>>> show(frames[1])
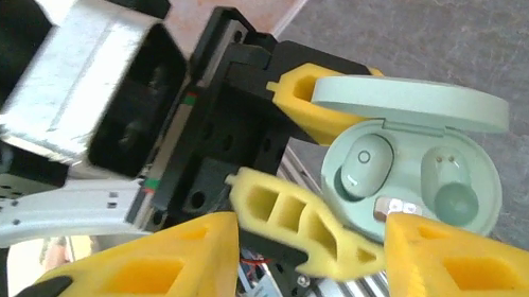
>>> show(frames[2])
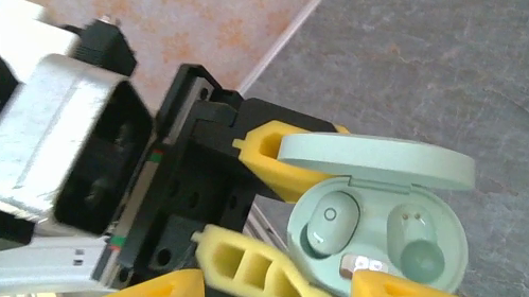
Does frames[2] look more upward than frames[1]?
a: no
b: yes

b

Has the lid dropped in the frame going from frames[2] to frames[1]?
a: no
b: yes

a

